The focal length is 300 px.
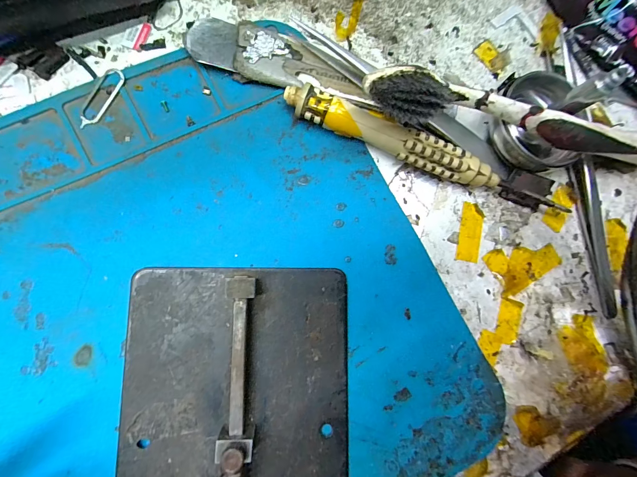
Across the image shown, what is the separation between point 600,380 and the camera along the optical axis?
0.124 meters

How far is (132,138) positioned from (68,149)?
23 millimetres

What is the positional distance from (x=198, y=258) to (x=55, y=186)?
0.192 feet

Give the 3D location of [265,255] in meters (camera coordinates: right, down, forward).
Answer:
(-0.021, 0.007, 0.117)

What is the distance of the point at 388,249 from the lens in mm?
122

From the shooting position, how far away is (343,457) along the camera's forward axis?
11.0 cm

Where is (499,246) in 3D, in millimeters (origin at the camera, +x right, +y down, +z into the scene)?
(79, 4, 130)

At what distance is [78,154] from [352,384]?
5.38 inches

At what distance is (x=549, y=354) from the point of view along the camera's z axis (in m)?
0.124

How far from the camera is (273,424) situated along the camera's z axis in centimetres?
10.8

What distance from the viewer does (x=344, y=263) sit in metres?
0.120

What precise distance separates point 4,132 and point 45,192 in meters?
0.028

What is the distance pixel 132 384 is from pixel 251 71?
0.124m

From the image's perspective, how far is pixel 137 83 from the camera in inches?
4.64

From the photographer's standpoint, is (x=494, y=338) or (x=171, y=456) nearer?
(x=171, y=456)

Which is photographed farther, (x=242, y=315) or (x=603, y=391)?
(x=603, y=391)

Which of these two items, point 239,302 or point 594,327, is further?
point 594,327

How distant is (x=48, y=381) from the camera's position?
0.104m

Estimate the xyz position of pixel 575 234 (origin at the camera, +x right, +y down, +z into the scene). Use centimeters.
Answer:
(11.6, -0.2, 13.4)

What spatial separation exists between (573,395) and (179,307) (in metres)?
0.160

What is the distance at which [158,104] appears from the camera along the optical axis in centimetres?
11.8
